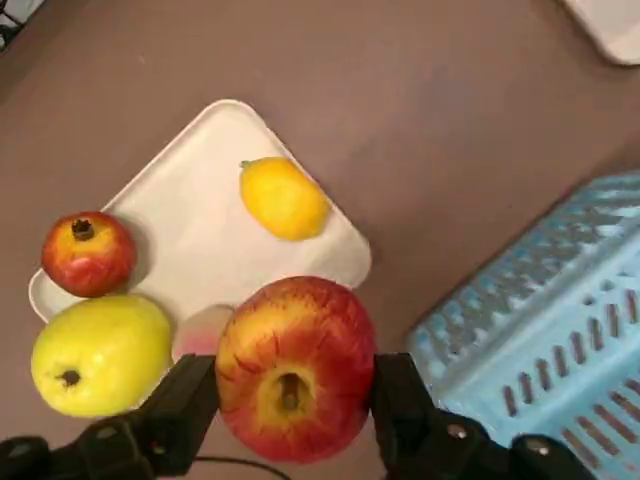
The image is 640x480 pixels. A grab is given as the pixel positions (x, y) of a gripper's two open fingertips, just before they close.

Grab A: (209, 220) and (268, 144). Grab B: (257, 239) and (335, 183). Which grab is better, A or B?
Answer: B

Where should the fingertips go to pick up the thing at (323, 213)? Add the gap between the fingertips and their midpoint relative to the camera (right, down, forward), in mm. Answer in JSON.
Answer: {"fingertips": [[251, 227], [311, 163]], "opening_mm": 80, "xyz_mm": [-38, -44, 350]}

